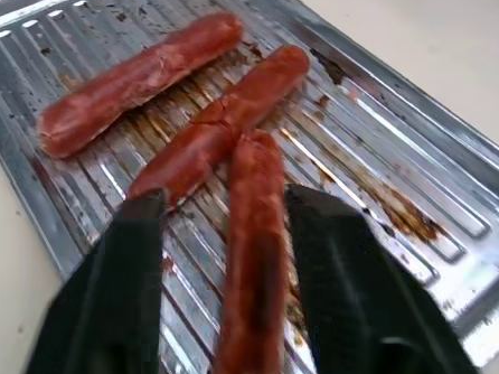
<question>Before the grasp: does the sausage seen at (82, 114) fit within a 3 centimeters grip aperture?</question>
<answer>Yes</answer>
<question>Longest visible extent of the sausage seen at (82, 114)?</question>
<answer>I'd say 9.1 centimeters.</answer>
